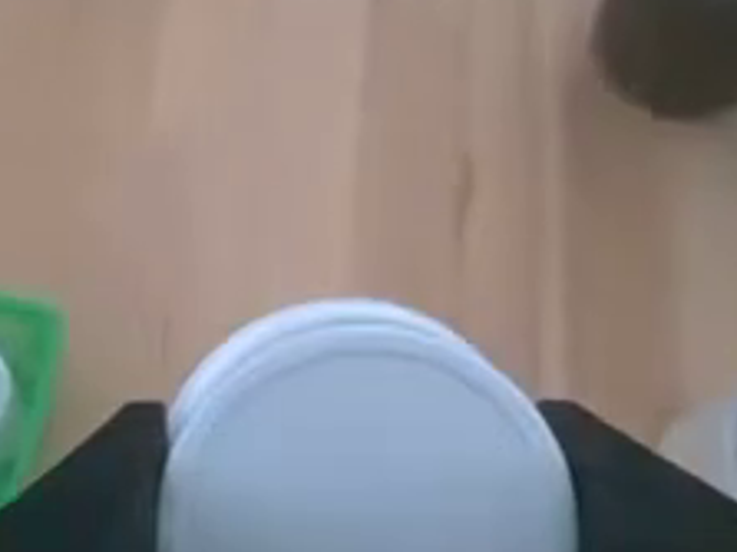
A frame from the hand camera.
Checking pixel <484, 229> against the pill bottle at <368, 513>, the farther from the camera turns out to be pixel <484, 229>.
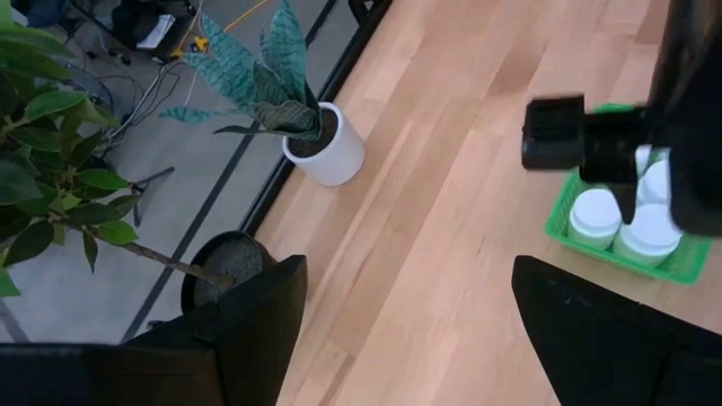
Checking the basket at <619, 250> against pixel <345, 195>, the farther from the camera turns out to be pixel <345, 195>.
